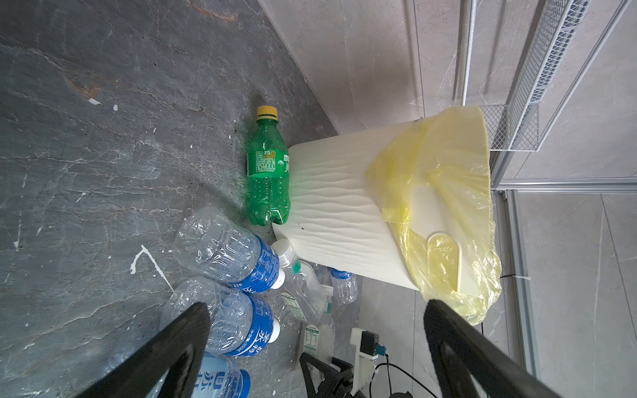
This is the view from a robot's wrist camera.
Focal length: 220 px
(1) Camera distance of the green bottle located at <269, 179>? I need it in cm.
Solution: approx. 30.5 cm
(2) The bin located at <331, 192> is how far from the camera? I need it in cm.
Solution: approx. 31.3 cm
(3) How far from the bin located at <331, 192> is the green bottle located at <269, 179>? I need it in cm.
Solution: approx. 8.7 cm
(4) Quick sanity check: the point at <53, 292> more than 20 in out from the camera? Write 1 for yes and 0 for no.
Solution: 0
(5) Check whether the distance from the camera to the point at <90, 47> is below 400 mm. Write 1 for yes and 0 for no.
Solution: 1
